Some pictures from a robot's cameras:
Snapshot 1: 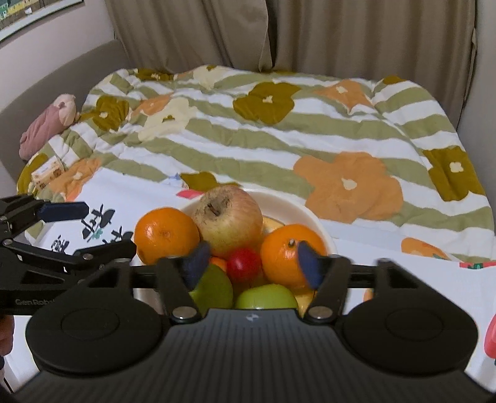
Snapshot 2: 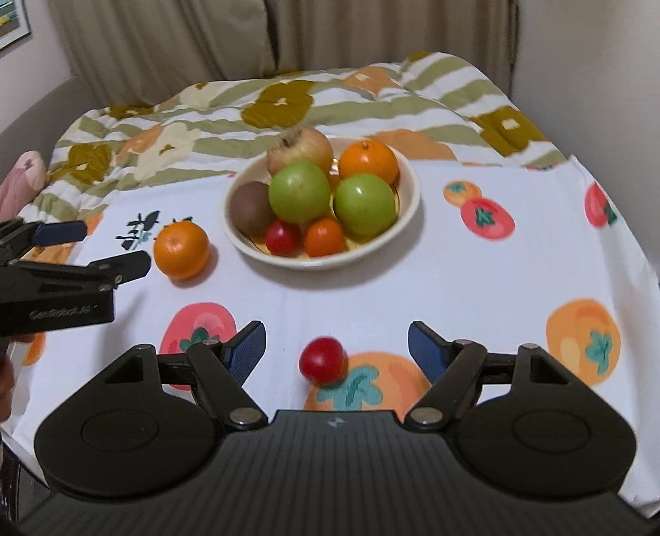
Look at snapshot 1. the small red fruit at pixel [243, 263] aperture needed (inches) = 1.2
